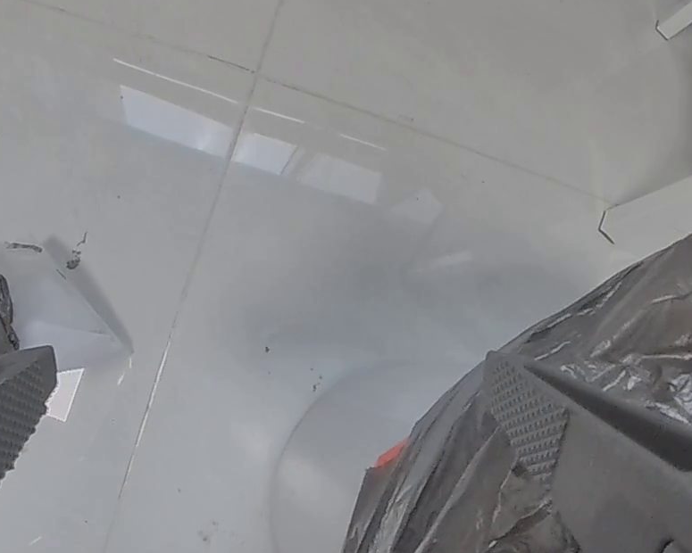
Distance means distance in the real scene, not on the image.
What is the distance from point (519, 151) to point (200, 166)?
0.964ft

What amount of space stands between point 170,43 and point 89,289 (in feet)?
0.670

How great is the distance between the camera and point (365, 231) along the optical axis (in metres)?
0.361

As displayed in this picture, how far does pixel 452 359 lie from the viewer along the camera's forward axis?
1.235ft

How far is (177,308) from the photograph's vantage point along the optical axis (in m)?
0.308

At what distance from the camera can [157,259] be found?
305mm

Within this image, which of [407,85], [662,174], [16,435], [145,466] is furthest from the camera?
[662,174]

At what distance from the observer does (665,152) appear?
0.508 meters

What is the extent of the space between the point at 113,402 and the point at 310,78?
28.9 centimetres

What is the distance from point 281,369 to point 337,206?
0.127 m

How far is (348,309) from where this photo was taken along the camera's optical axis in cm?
35.1

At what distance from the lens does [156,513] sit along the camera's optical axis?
0.292m

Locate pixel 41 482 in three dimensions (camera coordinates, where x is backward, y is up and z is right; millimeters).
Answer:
(-265, -150, -189)

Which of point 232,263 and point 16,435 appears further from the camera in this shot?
point 232,263

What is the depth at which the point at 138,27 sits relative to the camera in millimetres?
308

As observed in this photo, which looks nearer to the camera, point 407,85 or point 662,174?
point 407,85

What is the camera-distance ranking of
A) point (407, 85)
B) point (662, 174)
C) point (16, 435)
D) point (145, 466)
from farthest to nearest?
1. point (662, 174)
2. point (407, 85)
3. point (145, 466)
4. point (16, 435)

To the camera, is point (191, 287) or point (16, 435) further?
point (191, 287)

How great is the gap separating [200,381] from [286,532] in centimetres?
12.5

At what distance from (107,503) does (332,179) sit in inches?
11.09

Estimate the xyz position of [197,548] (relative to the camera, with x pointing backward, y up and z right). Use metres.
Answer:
(-0.300, -0.192, -0.091)

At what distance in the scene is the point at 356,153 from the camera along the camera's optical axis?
14.36 inches

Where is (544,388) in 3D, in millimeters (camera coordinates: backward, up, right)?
(-89, -22, 37)
